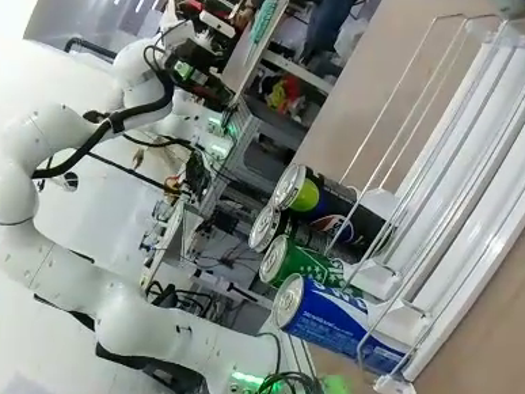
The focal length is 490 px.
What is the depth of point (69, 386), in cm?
318.2
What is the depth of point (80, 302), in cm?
93.2
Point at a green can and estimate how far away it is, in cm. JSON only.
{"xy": [285, 258], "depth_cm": 47.0}
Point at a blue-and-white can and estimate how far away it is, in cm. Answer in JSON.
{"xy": [315, 313], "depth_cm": 40.2}
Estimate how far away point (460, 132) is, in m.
0.481
